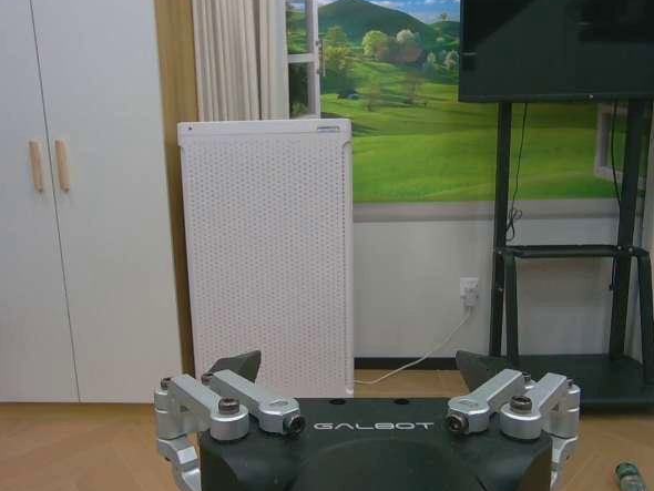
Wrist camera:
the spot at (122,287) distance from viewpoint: 1.52 meters.
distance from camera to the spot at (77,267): 1.52 meters.
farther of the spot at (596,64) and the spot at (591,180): The spot at (591,180).
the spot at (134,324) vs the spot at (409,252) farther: The spot at (409,252).
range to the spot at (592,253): 1.59 meters.
